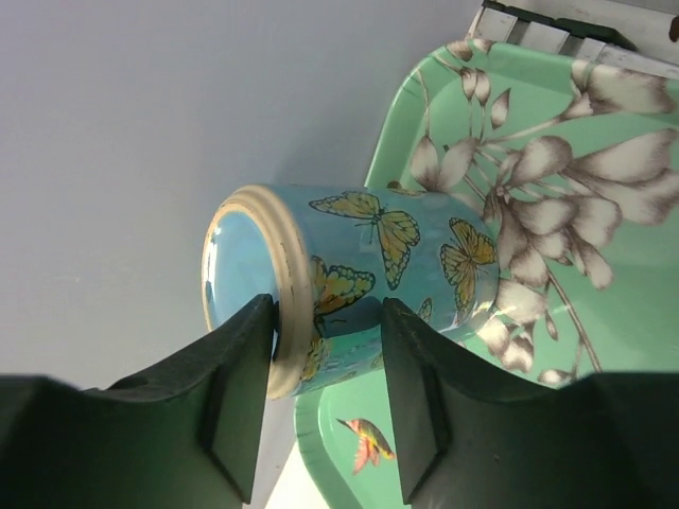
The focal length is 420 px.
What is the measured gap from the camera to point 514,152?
0.190m

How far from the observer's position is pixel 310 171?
0.740ft

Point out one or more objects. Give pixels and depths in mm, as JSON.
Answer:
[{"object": "blue mug", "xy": [403, 244], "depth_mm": 161}, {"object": "green tray", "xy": [594, 276], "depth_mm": 166}]

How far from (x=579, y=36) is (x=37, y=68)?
215mm

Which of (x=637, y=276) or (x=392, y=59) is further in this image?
(x=392, y=59)

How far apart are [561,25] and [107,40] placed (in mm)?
191

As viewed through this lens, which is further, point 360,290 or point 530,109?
point 530,109

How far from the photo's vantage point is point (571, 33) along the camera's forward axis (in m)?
0.188

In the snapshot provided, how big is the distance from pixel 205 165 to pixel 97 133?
4.5 cm

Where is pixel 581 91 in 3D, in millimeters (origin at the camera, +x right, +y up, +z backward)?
(96, 63, -162)

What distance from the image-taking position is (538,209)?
0.182m

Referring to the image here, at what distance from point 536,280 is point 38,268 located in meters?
0.213

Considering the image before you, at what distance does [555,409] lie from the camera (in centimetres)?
4.2

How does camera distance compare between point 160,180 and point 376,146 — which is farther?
point 376,146

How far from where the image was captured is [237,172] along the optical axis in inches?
7.85

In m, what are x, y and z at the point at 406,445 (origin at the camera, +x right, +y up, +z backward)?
(0.018, -0.049, -0.105)

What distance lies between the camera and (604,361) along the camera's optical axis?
0.165 m

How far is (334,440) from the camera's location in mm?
313
